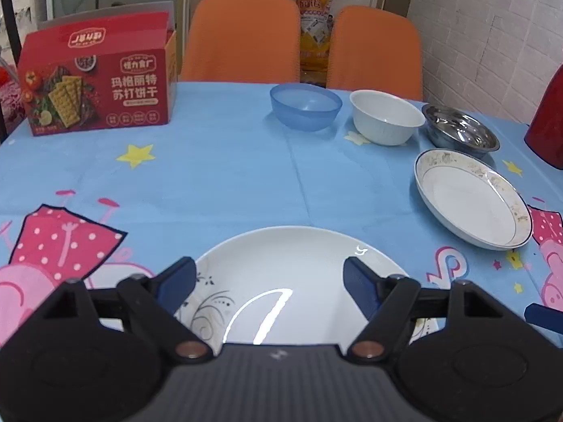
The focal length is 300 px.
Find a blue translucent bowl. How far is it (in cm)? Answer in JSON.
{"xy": [316, 115], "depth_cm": 37.9}
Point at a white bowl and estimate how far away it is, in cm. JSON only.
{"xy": [383, 126], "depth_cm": 38.3}
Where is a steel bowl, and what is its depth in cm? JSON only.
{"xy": [450, 123], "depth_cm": 46.7}
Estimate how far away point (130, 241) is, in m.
0.24
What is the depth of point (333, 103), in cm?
43.2
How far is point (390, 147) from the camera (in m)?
0.42
